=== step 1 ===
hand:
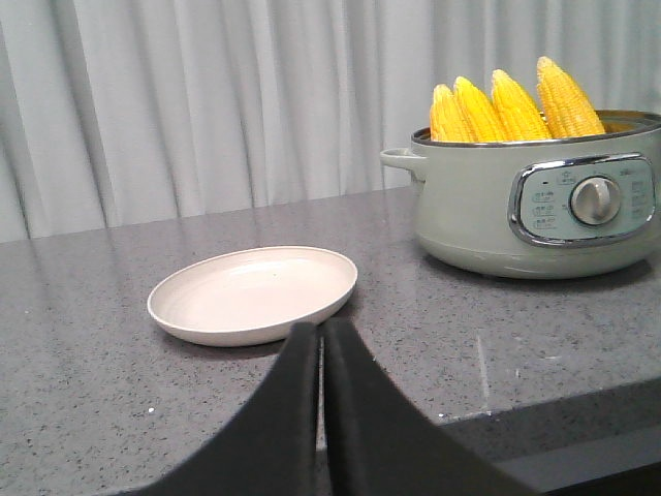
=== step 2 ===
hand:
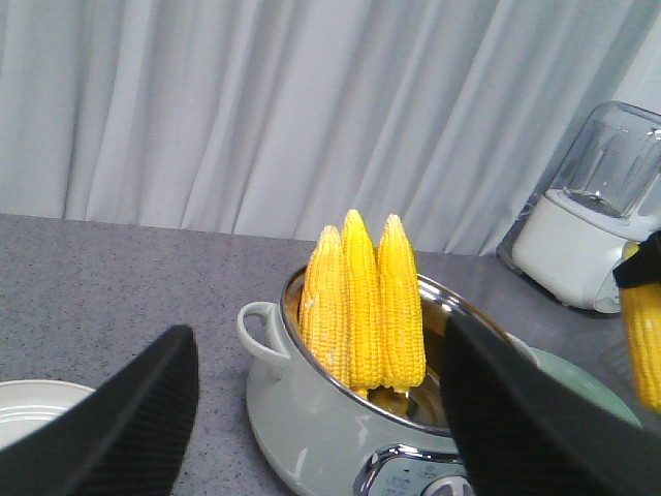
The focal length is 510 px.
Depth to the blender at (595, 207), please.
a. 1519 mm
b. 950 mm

b.

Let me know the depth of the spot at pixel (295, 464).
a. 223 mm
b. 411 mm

b.

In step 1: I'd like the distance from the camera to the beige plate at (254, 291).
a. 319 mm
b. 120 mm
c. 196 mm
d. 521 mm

d.

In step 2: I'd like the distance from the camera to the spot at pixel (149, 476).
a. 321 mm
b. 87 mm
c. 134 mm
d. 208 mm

b.

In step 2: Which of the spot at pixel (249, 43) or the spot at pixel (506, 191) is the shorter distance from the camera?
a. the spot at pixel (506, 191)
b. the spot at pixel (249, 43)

b.

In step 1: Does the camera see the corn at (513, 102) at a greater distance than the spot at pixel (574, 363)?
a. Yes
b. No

a.

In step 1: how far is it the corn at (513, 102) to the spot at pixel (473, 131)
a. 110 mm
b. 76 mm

b.

